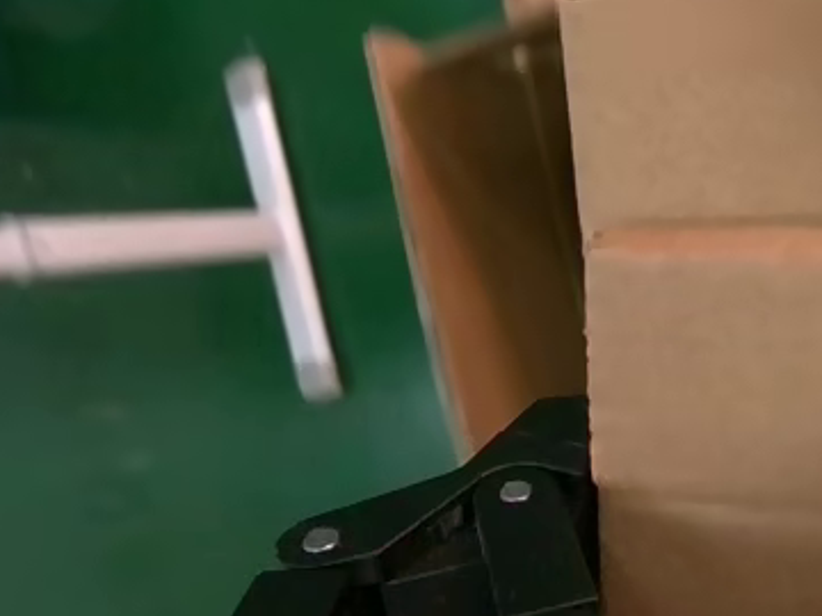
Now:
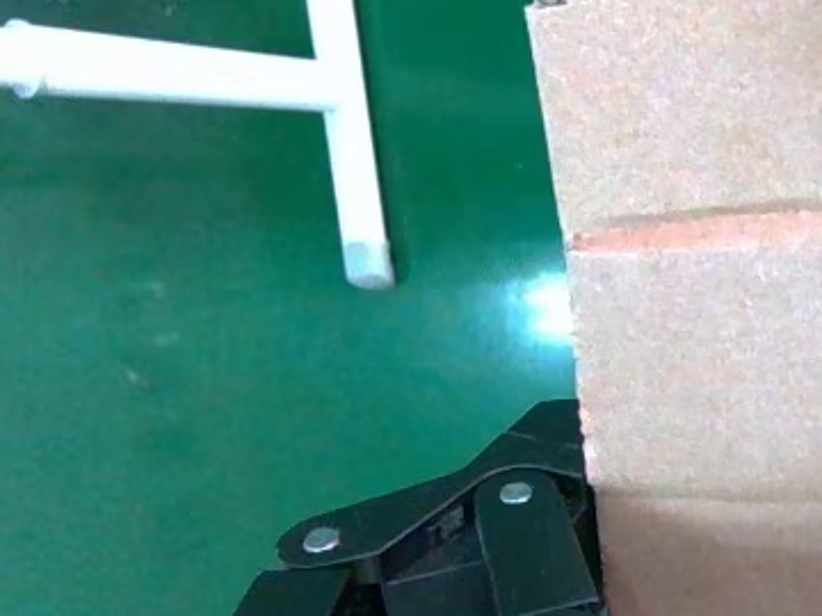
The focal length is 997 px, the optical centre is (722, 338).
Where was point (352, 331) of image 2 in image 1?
[305, 440]
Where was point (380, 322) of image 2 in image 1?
[331, 429]
